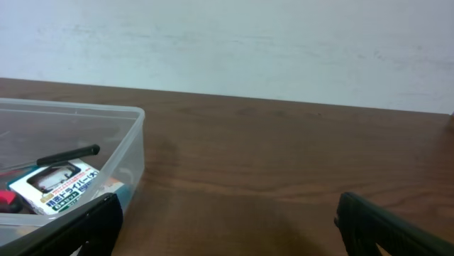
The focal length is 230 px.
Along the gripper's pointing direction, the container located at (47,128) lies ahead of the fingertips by twenty-three centimetres.
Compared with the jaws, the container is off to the left.
